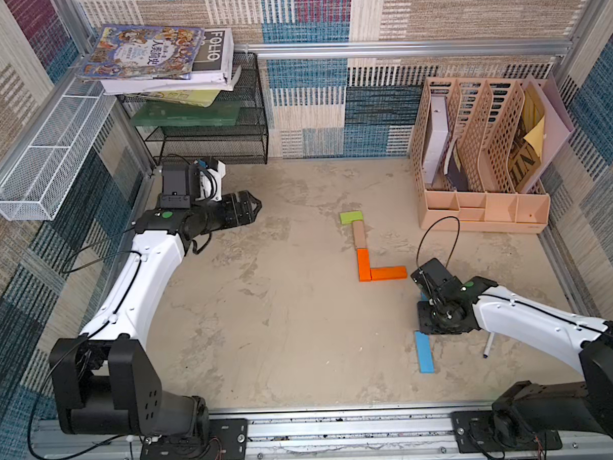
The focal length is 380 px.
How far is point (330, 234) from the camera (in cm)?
105.7
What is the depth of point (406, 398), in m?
0.80
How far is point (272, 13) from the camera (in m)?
0.90
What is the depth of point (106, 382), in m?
0.46
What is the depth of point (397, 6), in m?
0.90
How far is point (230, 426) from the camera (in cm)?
76.4
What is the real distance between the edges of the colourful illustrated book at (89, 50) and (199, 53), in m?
0.24
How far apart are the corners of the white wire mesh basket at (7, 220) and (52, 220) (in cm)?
7.4
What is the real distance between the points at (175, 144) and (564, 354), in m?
1.11
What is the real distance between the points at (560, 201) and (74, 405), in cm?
115.1
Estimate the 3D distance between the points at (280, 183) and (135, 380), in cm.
80.5
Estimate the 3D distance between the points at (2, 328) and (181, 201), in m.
0.41
